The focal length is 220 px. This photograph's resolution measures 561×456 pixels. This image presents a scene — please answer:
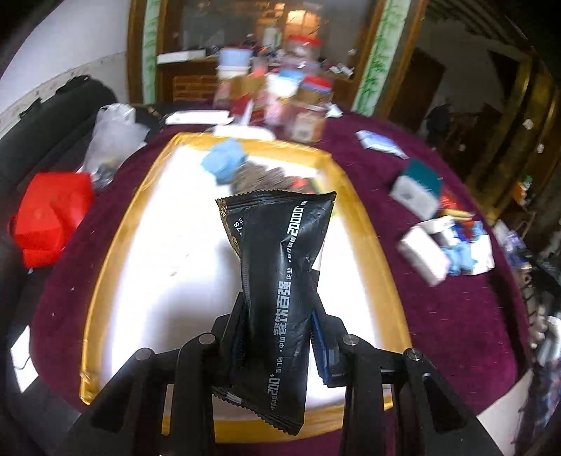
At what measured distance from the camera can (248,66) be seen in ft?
1.110

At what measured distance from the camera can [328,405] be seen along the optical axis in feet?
0.424

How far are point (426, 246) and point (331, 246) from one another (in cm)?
14.2

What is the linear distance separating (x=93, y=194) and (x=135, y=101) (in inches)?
40.89

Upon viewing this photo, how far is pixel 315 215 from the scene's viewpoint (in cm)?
10.6

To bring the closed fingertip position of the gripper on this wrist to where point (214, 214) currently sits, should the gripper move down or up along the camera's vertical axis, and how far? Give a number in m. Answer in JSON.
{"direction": "up", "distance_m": 0.064}

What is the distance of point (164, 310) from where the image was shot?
151mm

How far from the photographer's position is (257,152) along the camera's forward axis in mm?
290

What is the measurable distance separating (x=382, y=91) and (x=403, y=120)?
351.6cm

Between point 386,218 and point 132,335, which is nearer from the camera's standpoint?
point 132,335

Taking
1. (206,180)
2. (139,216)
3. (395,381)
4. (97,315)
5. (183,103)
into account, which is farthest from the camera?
(183,103)

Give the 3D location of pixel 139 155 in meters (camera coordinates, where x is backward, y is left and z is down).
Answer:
(-0.284, 0.227, -0.143)

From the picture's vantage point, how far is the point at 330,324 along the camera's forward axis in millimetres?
87

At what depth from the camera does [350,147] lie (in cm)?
43.1

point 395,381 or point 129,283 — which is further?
point 129,283

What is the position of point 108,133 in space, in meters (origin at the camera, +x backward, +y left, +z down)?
(-0.549, 0.635, -0.409)

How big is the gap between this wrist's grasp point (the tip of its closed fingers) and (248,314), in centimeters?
3.6

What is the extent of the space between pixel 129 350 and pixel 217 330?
0.105m

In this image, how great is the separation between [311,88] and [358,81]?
3.360ft

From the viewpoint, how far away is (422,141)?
2.236 ft

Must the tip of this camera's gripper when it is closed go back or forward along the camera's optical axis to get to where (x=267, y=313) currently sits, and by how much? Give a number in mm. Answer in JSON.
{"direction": "back", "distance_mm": 38}

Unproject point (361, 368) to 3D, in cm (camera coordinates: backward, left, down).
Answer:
(-6.0, -2.8, 4.2)

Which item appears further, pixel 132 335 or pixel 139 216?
pixel 139 216

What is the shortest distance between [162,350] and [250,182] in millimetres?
181

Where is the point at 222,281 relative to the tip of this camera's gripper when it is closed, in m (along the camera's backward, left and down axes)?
(-0.049, 0.046, -0.001)

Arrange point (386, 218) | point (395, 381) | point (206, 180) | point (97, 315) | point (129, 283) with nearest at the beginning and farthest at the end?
1. point (395, 381)
2. point (97, 315)
3. point (129, 283)
4. point (206, 180)
5. point (386, 218)

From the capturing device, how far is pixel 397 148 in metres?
0.504
